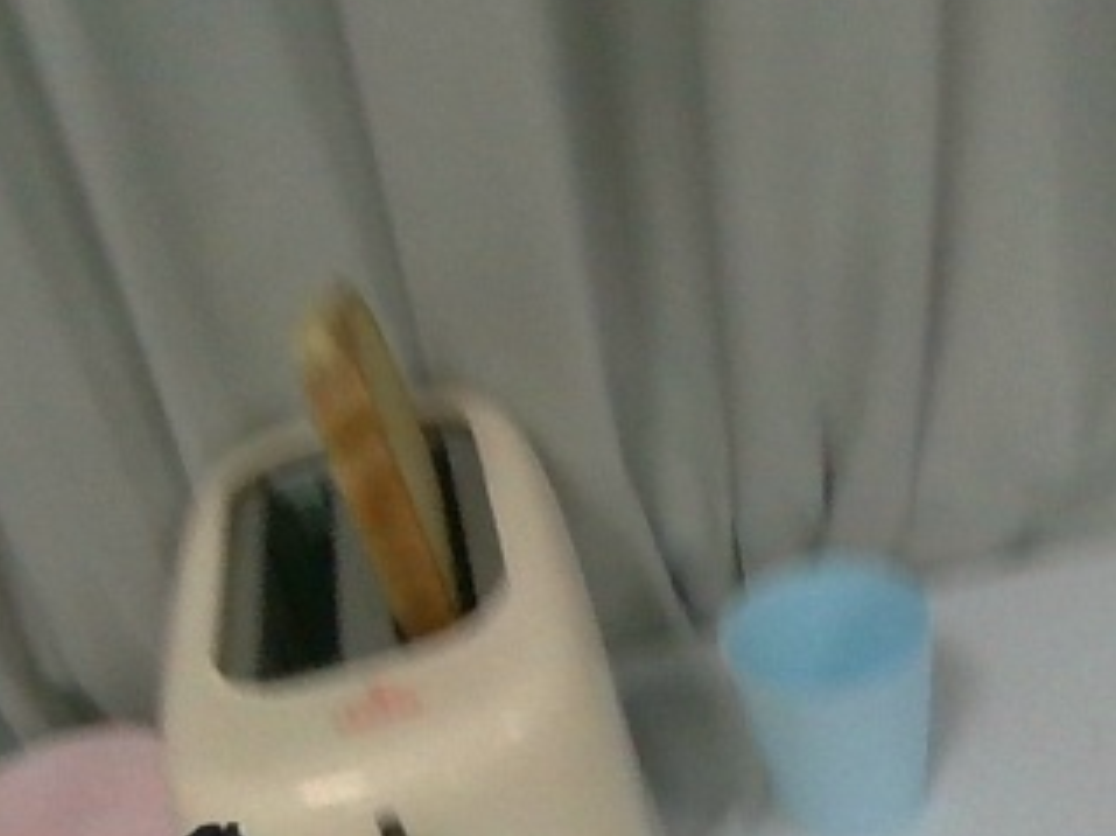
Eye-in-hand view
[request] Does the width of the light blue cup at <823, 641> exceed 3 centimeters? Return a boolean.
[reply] True
